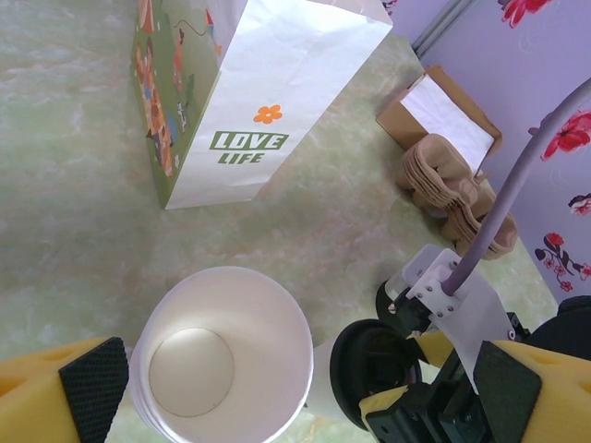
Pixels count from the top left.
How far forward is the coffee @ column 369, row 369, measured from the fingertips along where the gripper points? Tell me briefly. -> 124 millimeters more.
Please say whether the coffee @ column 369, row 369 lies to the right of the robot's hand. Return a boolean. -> true
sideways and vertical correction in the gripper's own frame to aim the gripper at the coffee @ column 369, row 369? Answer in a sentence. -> Move the gripper 55 millimeters right and 169 millimeters down.
